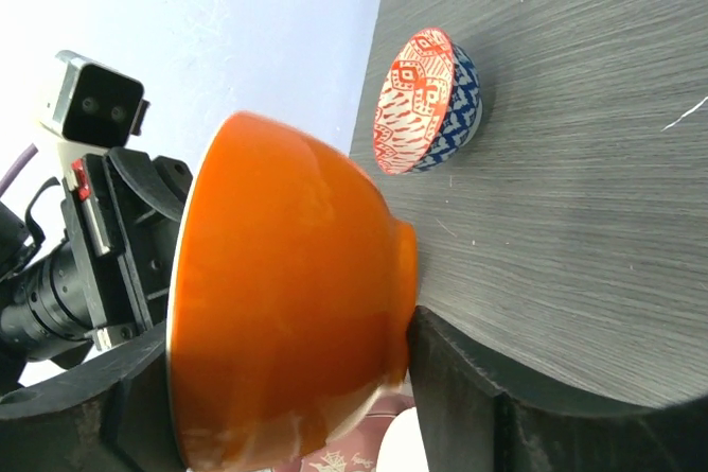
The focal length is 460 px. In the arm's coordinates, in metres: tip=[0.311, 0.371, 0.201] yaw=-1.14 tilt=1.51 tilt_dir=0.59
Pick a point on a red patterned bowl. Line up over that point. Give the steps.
Red patterned bowl: at (429, 100)
Where the gripper would land: (675, 374)
Offset right in the picture ≈ -0.061 m
Offset up in the picture ≈ 0.224 m
Picture right, in the arm's axes = (cos(yaw), sin(yaw)) = (cos(-1.14), sin(-1.14)) = (0.418, -0.909)
Picture up, in the arm's axes = (-sin(yaw), cos(yaw)) = (0.909, 0.418)
Move = offset right × picture right + offset up × picture up = -0.061 × (0.418, -0.909) + 0.224 × (0.909, 0.418) = (0.178, 0.149) m
Goal = tip + move = (0.311, 0.371) + (0.178, 0.149) = (0.489, 0.520) m
Distance to move = √(0.178² + 0.149²) = 0.232 m
Already lined up (within 0.02 m)? 0.232 ≥ 0.02, so no
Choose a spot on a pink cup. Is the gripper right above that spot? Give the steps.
Pink cup: at (336, 469)
Where the gripper would land: (675, 374)
Offset right in the picture ≈ -0.198 m
Offset up in the picture ≈ -0.024 m
Picture right, in the arm's axes = (cos(yaw), sin(yaw)) = (cos(-1.14), sin(-1.14)) = (0.418, -0.909)
Picture up, in the arm's axes = (-sin(yaw), cos(yaw)) = (0.909, 0.418)
Move = offset right × picture right + offset up × picture up = -0.198 × (0.418, -0.909) + (-0.024) × (0.909, 0.418) = (-0.105, 0.170) m
Goal = tip + move = (0.311, 0.371) + (-0.105, 0.170) = (0.206, 0.541) m
Distance to move = √((-0.105)² + 0.170²) = 0.200 m
Lined up (within 0.02 m)? 0.200 ≥ 0.02, so no
